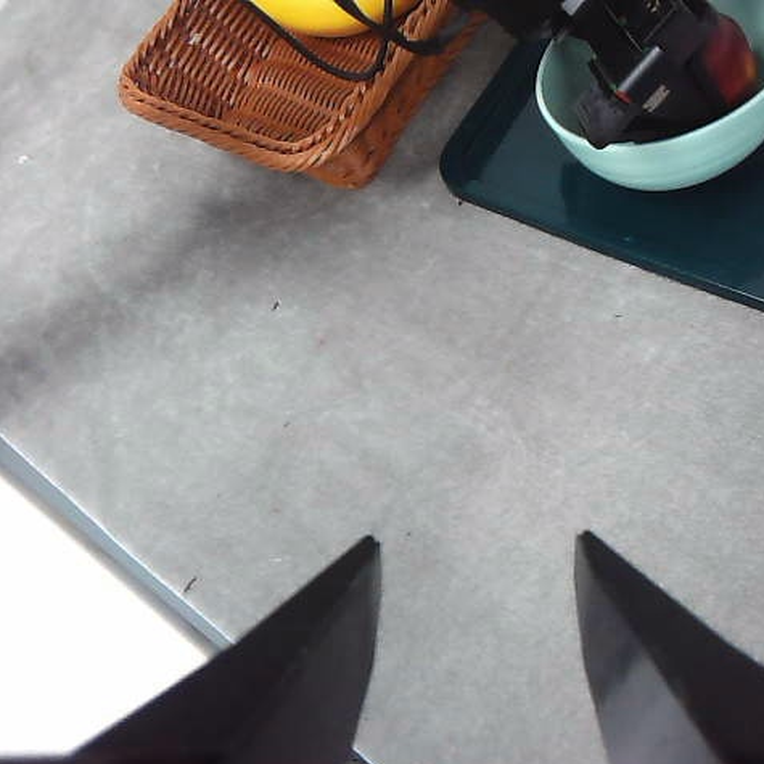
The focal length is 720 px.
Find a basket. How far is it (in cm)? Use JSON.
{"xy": [213, 76], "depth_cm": 48.2}
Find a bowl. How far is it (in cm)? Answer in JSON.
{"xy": [695, 156], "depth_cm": 30.6}
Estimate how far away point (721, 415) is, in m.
0.315
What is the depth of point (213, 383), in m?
0.410
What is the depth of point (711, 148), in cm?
30.3
